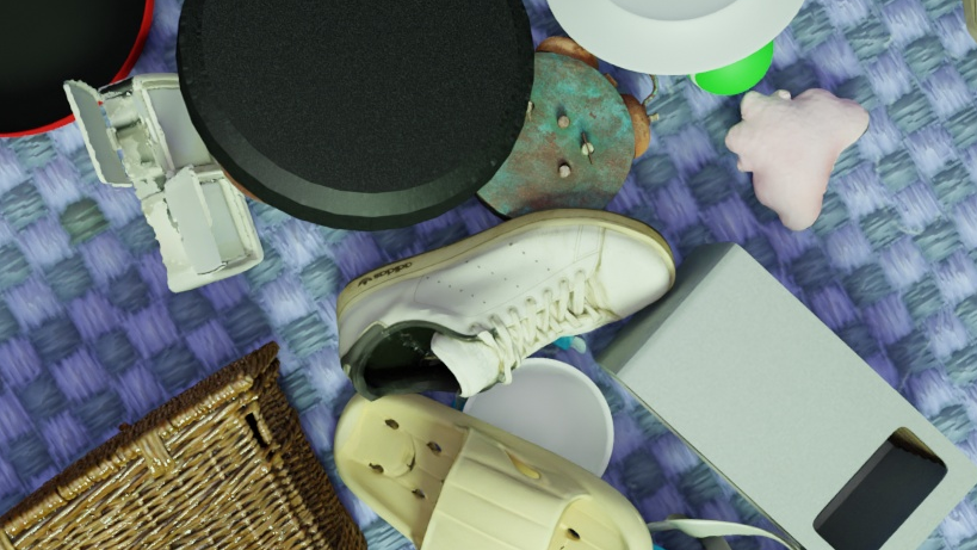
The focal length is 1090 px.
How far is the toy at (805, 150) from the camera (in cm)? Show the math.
Edge pixels: (854, 101), (785, 227)
Physical size across the view ≈ 10.3 cm
Apparent size = √((854 − 785)² + (227 − 101)²) = 144 px
Depth = focal length × physical size / apparent size = 1090 × 10.3 / 144 = 78.0 cm
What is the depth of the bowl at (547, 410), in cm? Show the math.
Edge pixels: (469, 397), (608, 464)
Physical size across the view ≈ 11.2 cm
Apparent size = √((608 − 469)² + (464 − 397)²) = 154 px
Depth = focal length × physical size / apparent size = 1090 × 11.2 / 154 = 79.3 cm
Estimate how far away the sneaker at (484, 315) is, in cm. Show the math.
Edge pixels: (341, 362), (668, 244)
Physical size across the view ≈ 23.3 cm
Apparent size = √((668 − 341)² + (362 − 244)²) = 348 px
Depth = focal length × physical size / apparent size = 1090 × 23.3 / 348 = 73.0 cm
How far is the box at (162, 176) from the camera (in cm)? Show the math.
Edge pixels: (112, 83), (224, 279)
Physical size across the view ≈ 14.5 cm
Apparent size = √((224 − 112)² + (279 − 83)²) = 226 px
Depth = focal length × physical size / apparent size = 1090 × 14.5 / 226 = 69.9 cm
